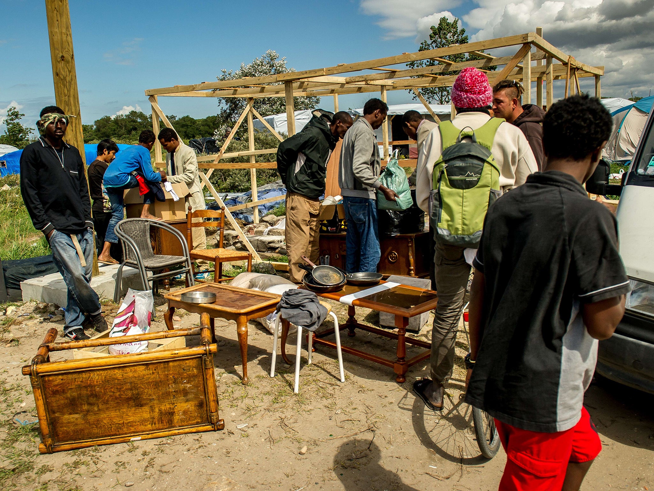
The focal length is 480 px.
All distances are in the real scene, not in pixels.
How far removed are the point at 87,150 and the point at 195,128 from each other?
61.4 feet

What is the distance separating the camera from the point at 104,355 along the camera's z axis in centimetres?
300

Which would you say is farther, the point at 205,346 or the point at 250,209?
the point at 250,209

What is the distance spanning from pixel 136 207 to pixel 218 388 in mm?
4345

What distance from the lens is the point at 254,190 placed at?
10.1 m

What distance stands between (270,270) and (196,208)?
5.63ft

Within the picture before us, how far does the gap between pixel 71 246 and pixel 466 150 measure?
3.71m

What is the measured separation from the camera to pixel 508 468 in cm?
159

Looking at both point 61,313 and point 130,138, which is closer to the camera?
point 61,313

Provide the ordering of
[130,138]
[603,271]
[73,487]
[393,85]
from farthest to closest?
1. [130,138]
2. [393,85]
3. [73,487]
4. [603,271]

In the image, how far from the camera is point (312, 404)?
3.49 metres

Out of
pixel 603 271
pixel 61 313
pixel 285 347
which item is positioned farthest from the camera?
pixel 61 313

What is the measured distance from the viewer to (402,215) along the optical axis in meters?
5.73

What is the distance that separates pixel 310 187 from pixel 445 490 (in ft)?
12.6

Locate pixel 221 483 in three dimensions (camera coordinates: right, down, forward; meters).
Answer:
(-0.58, 1.31, 2.64)

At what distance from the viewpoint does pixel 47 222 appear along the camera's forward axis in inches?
171

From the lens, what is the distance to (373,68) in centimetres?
666

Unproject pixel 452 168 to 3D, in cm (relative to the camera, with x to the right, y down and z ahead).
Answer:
(73, -44, 277)

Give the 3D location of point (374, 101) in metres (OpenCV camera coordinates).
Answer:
(0.52, -1.56, 5.21)

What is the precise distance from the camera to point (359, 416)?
3295 millimetres

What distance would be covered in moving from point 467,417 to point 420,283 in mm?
1810

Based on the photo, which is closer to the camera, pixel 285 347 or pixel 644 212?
pixel 644 212

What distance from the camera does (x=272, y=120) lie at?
22.4 meters
